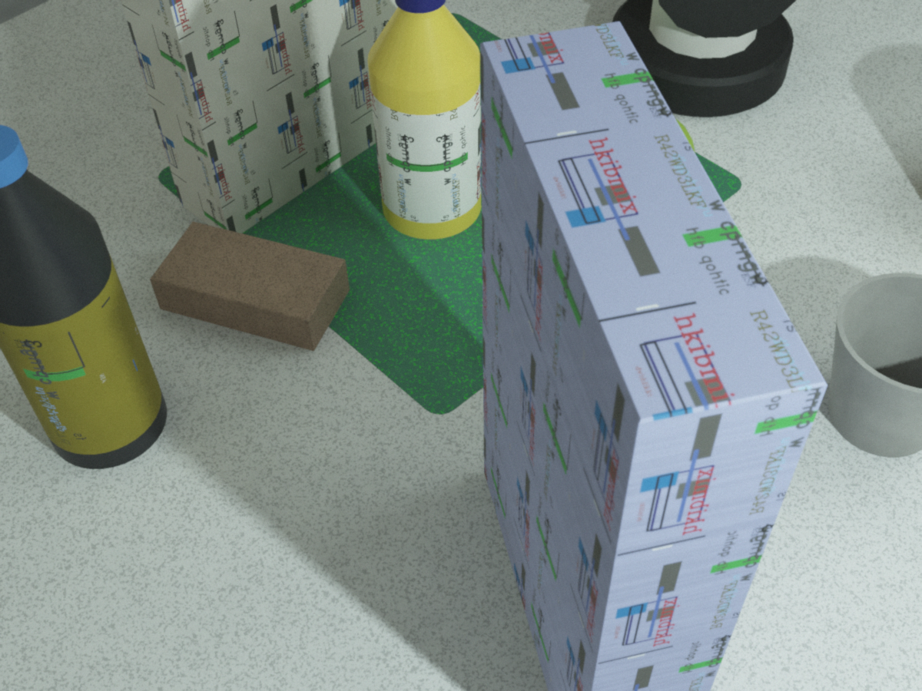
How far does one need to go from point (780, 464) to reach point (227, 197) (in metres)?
0.48

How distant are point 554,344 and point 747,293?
0.08 meters

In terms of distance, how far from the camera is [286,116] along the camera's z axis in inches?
28.25

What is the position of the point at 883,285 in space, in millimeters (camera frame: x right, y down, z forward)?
(235, -34, 608)

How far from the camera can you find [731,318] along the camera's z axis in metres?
0.31

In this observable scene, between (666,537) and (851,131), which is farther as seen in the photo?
(851,131)

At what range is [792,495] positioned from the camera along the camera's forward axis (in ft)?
1.98

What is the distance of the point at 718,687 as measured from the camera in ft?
1.75

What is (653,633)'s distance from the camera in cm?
39.4

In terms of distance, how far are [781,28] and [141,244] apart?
0.50 metres

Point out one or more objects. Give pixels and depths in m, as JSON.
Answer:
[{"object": "box", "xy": [625, 370], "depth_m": 0.299}]

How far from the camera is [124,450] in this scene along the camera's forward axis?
0.62m

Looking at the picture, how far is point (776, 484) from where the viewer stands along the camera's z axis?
33.1cm

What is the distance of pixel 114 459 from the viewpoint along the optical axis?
62.0 cm

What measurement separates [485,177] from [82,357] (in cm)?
24.3

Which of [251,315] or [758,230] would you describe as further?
[758,230]

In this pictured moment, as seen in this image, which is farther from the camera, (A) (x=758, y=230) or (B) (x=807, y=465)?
(A) (x=758, y=230)

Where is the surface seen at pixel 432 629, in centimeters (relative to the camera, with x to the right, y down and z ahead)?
(-1.5, 14.5, 55.6)
